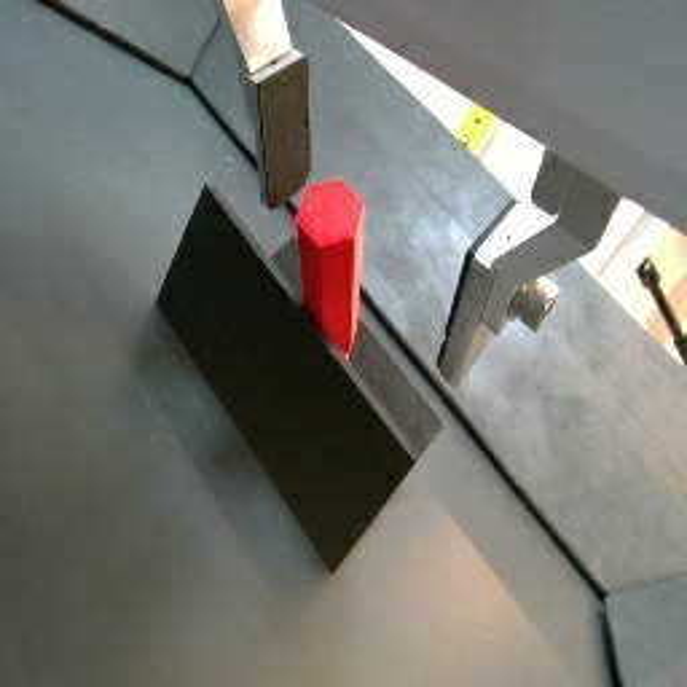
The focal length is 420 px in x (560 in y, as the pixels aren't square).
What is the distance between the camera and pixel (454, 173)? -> 45.5 centimetres
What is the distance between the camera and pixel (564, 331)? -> 40.0 centimetres
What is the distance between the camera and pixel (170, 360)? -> 17.5 centimetres
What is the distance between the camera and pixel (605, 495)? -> 34.8 centimetres
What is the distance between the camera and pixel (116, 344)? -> 16.0 centimetres
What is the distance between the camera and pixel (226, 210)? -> 17.1 centimetres
